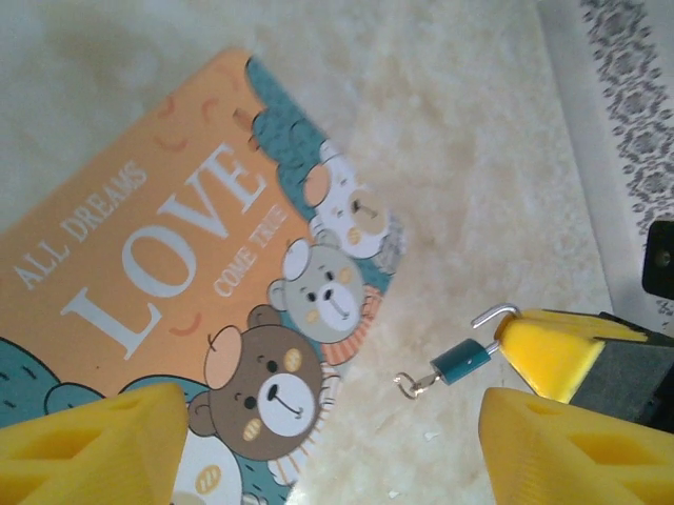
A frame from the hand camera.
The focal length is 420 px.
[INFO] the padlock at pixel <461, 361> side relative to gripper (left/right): Right.
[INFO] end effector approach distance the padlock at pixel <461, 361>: 0.087 metres.
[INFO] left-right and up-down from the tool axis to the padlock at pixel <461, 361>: 0.061 metres to the right / 0.060 metres down.
